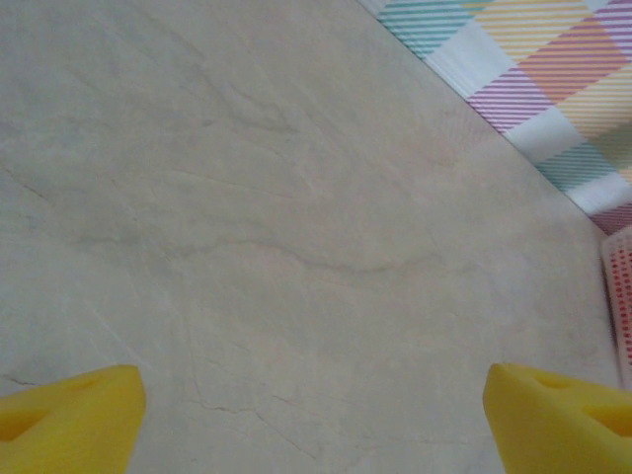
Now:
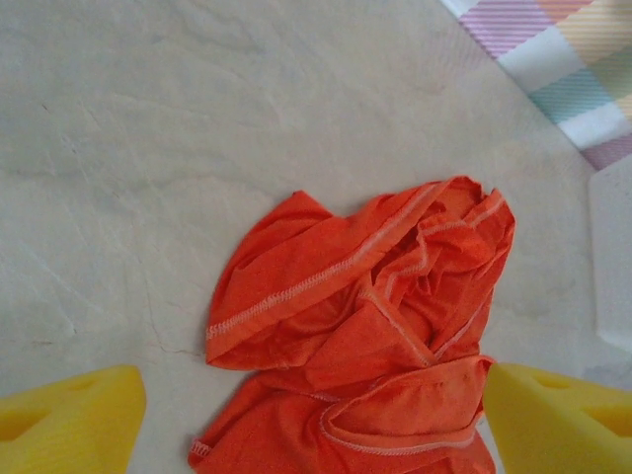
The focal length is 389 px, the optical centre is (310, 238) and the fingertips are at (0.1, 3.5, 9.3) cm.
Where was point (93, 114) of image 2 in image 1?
[152, 187]
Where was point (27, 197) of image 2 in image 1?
[94, 260]
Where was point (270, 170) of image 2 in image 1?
[302, 236]
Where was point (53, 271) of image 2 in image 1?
[111, 328]
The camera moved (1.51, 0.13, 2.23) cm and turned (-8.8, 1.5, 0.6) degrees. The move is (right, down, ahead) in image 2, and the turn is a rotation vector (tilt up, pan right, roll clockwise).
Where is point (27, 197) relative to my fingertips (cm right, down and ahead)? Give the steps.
In image 1: (94, 260)
Lens distortion: small
Without the rotation = (94, 260) rotated by (8.8, -1.5, -0.6) degrees = (80, 202)
Disparity in x = 80 - 27 = 53 px
Pixels from centre = 80 - 310 = -230 px
Depth = (focal length * move right - pixels from centre * move ahead) / disparity = (389 * 1.51 - (-230) * 2.23) / 53 = (587.39 - (-512.9)) / 53 = 1100.29 / 53 = 20.8 cm
Right of the camera ~ -15.4 cm
Down from the camera ~ -2.2 cm
Offset = (right, down, depth) - fingertips = (-15.4, -2.2, 20.8) - (0.1, 3.5, 9.3) = (-15.5, -5.7, 11.5) cm
Is that point where the fingertips would close? no
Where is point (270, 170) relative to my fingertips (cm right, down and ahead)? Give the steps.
In image 1: (302, 236)
Lens distortion: small, but the parallax is too slight for a reliable depth
Depth ~ 29.3 cm
Right of the camera = (x - centre x) * depth / focal length = (270 - 310) * 29.3 / 389 = -3.0 cm
Down from the camera = (y - centre y) * depth / focal length = (170 - 238) * 29.3 / 389 = -5.1 cm
Offset = (right, down, depth) - fingertips = (-3.0, -5.1, 29.3) - (0.1, 3.5, 9.3) = (-3.1, -8.6, 20.0) cm
Is that point where the fingertips would close? no
